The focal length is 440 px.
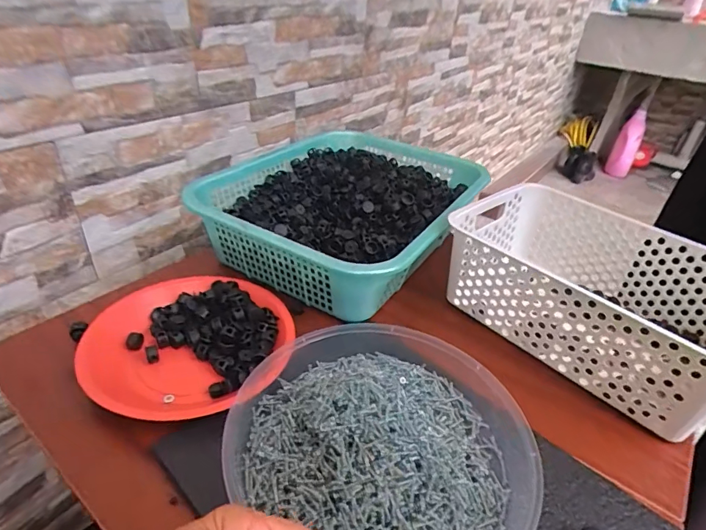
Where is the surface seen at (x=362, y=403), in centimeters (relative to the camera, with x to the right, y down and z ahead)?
(0.7, 10.8, 34.1)

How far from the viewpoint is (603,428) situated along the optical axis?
0.420 metres

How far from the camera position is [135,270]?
645 mm

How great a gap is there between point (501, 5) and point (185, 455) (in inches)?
56.84

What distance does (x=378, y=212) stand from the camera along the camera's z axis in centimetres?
57.8

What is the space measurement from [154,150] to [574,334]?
0.560 m

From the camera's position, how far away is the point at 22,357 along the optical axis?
16.36 inches

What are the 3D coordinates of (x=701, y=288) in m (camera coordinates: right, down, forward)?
(0.392, 0.026, 0.491)

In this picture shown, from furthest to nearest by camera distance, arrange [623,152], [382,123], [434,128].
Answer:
[623,152] → [434,128] → [382,123]

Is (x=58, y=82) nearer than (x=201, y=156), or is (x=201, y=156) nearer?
(x=58, y=82)

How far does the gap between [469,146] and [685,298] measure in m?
1.125

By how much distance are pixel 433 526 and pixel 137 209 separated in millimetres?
536

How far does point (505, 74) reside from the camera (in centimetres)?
154.7

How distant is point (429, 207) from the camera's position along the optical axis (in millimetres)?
571

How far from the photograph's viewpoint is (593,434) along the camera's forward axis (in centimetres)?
41.7

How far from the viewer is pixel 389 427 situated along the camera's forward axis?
13.01 inches

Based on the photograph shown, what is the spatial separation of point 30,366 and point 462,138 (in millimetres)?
1356

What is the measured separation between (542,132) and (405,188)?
2.071 m

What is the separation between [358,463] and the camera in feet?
1.024

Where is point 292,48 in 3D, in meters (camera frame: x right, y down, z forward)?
(-0.099, -0.356, 0.718)

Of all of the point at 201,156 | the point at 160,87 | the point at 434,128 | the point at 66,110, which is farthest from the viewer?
the point at 434,128

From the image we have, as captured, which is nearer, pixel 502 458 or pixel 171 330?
pixel 502 458
